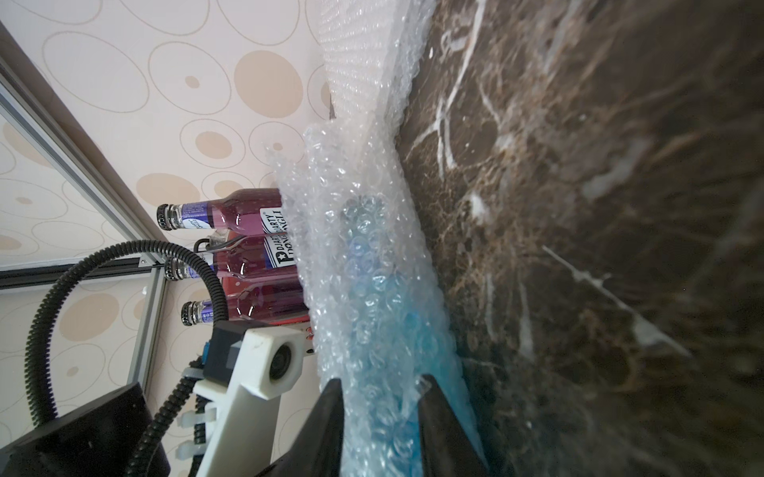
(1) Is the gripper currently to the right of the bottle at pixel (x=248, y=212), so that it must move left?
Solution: yes
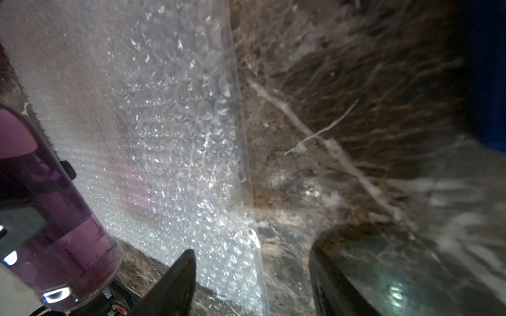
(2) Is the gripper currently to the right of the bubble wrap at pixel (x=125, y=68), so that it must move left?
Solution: yes
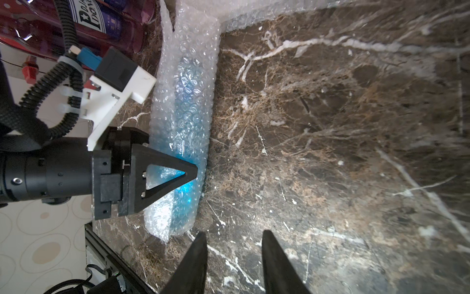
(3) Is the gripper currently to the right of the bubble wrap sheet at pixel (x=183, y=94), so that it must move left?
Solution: yes
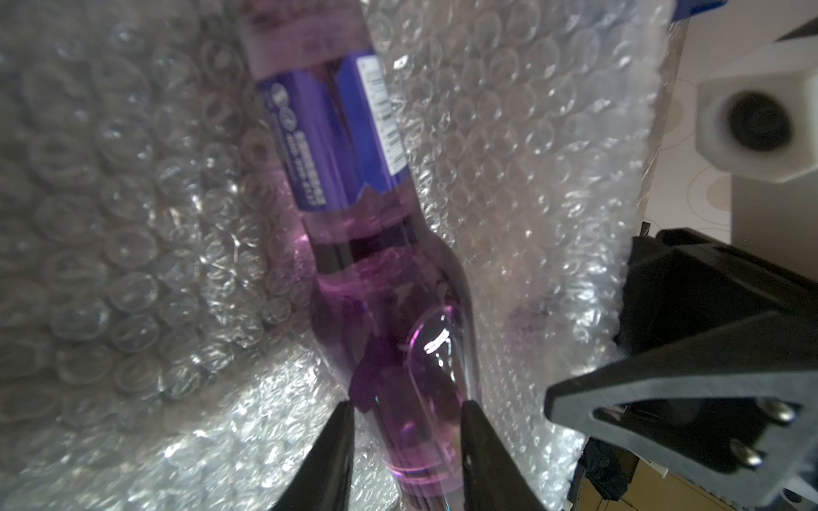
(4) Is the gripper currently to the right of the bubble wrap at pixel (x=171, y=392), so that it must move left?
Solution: yes
